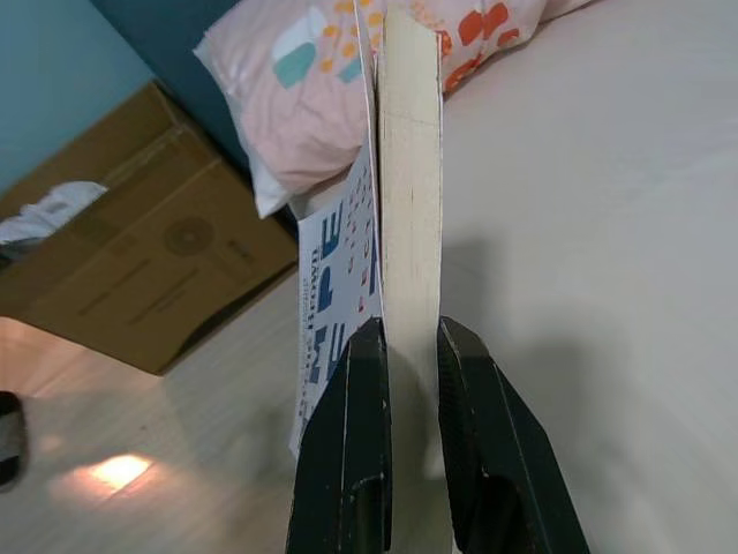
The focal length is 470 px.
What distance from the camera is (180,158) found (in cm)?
80.4

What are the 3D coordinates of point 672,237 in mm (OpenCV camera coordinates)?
(225, -25, 345)

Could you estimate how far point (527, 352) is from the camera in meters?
0.33

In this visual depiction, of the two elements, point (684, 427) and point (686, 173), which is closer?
point (684, 427)

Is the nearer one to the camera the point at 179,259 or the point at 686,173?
the point at 686,173

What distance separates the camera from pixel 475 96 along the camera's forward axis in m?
0.53

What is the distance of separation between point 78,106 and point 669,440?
3.359 ft

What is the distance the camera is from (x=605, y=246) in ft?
1.17

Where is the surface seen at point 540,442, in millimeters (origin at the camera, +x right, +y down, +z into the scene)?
(27, 26, 72)

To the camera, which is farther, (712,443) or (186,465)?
(186,465)

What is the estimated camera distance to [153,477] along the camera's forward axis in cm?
96.5

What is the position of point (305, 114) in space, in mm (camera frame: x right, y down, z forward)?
(-68, -166, 497)

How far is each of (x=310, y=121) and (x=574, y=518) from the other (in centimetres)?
48.1

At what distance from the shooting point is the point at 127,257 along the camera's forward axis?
0.86 meters

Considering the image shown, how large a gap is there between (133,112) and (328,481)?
0.99m

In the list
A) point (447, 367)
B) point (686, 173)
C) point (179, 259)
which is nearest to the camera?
point (447, 367)

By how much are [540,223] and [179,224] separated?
683 mm

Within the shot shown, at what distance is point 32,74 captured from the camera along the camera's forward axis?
2.719 feet

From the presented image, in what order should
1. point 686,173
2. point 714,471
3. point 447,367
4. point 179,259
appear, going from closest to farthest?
point 447,367
point 714,471
point 686,173
point 179,259

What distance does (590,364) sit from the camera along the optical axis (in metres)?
0.31

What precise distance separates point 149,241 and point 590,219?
75.6cm

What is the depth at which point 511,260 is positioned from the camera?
379 millimetres

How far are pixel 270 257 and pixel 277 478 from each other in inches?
17.09
